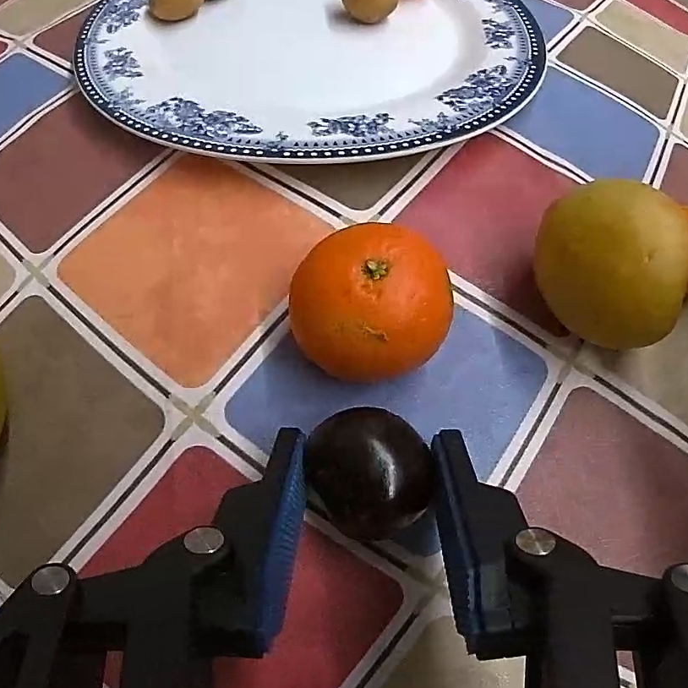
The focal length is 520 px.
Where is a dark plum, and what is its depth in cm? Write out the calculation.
Location: (368, 472)
Opposite edges: (327, 418), (407, 526)
Size in the image = √((407 - 327)² + (526 - 418)²) = 134 px
True size ≈ 2.9 cm
Depth = focal length · true size / size in the image = 520 · 2.9 / 134 = 11.3 cm
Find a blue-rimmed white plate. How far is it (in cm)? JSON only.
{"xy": [291, 111], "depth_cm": 17.7}
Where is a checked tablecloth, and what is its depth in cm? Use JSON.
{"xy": [172, 281], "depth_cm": 14.6}
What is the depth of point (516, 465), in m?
0.13
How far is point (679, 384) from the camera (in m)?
0.15
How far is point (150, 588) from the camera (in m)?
0.06
